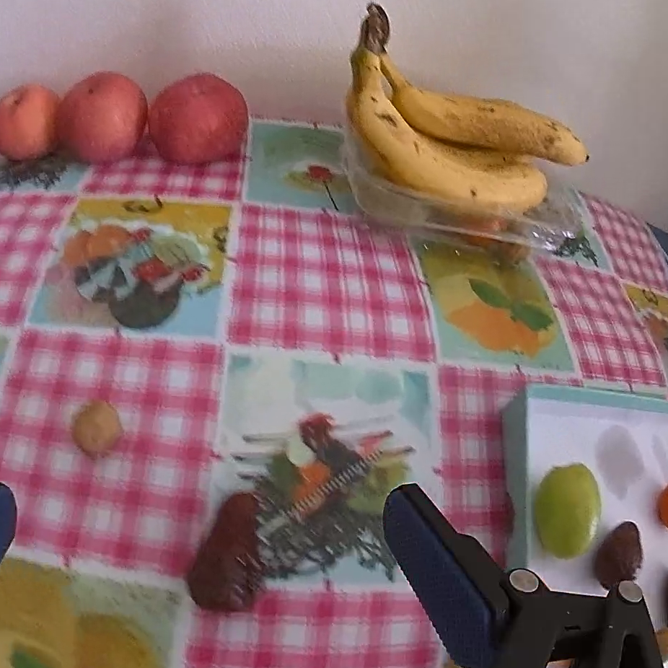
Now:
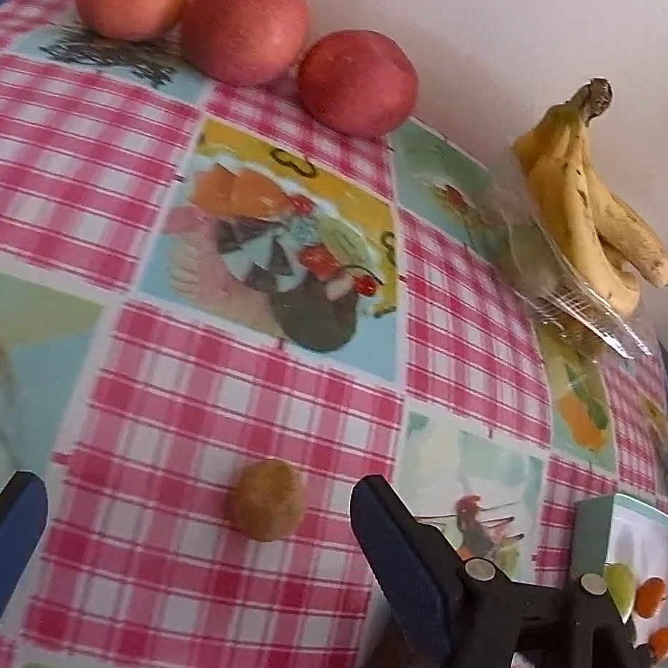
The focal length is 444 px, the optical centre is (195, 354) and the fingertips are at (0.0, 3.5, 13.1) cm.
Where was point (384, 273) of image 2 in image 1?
[211, 260]
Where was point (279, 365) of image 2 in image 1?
[116, 345]
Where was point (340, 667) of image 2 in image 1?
[180, 562]
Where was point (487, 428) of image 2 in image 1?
[330, 354]
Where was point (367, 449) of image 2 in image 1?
[190, 390]
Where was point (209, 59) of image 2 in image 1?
[80, 153]
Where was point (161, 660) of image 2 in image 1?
[41, 541]
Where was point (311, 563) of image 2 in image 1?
[147, 475]
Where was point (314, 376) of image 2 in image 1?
[142, 347]
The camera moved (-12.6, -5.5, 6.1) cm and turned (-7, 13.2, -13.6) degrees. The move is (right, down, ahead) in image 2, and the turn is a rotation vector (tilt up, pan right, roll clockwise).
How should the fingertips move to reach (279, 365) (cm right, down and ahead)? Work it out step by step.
Same point in image 1: (116, 345)
Lens distortion: small
Corrected for the turn = (116, 345) rotated by (7, -13.2, 13.6) degrees = (15, 255)
Shift in x = 15 - 279 = -264 px
Pixels from centre = 15 - 195 = -180 px
Depth = (focal length * move right - pixels from centre * move ahead) / shift = (444 * (-12.6) - (-180) * 6.1) / (-264) = (-5594.4 - (-1098)) / (-264) = -4496.4 / (-264) = 17.0 cm
Right of the camera = (x - centre x) * depth / focal length = (279 - 195) * 17.0 / 444 = 3.2 cm
Down from the camera = (y - centre y) * depth / focal length = (365 - 354) * 17.0 / 444 = 0.4 cm
From the fingertips = (right, down, depth) - fingertips = (3.2, 0.4, 17.0) - (0.0, 3.5, 13.1) = (3.2, -3.1, 3.9) cm
Would closing now pinch that exact spot? no
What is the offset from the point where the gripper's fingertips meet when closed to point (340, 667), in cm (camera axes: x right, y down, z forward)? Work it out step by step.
Same point in image 1: (180, 562)
Lens distortion: too large to triangulate
Depth by eye: about 13.1 cm
Right of the camera: about 5.5 cm
Down from the camera: about 11.9 cm
From the fingertips = (right, down, depth) - fingertips = (5.5, 11.9, 13.1) - (0.0, 3.5, 13.1) = (5.5, 8.4, 0.0) cm
Would closing now pinch that exact spot? no
